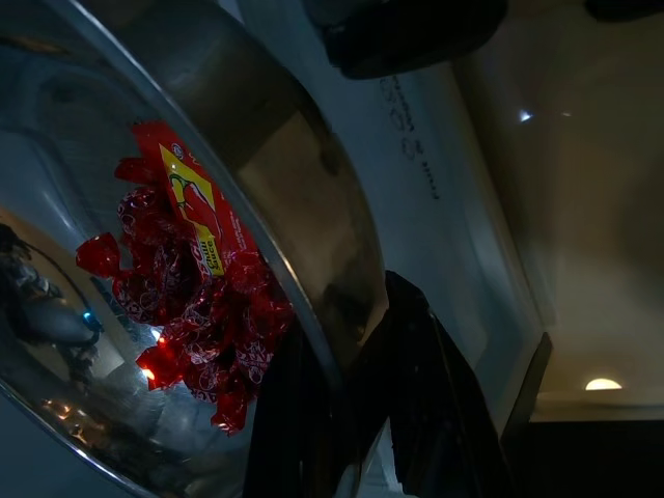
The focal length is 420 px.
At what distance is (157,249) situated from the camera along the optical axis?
0.509 ft

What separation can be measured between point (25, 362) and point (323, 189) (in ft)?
0.65

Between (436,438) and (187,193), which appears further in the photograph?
(187,193)

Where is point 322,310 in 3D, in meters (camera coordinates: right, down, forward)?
(-0.002, 0.009, 0.065)

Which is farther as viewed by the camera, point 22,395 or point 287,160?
point 22,395

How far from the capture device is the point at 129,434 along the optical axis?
0.19 metres

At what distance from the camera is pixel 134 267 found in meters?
0.17

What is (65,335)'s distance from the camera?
0.636 feet

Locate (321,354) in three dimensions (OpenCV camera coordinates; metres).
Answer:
(-0.002, 0.017, 0.066)

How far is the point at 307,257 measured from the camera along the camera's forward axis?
0.209 feet

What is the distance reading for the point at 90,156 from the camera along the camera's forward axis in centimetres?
15.6

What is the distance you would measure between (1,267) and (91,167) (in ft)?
0.25

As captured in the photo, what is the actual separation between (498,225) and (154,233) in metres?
0.35

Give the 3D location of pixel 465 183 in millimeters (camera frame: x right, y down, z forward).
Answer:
(124, -62, 385)

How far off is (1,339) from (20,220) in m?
0.06

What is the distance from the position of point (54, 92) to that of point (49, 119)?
16 mm

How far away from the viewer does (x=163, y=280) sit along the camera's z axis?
16.0 cm

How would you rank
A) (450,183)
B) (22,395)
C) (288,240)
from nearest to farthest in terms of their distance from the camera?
(288,240), (22,395), (450,183)

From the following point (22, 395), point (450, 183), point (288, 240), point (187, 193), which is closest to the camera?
point (288, 240)

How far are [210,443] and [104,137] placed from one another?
129 millimetres

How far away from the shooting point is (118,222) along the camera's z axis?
167 millimetres

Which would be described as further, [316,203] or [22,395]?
[22,395]

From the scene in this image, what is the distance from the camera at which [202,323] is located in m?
0.15
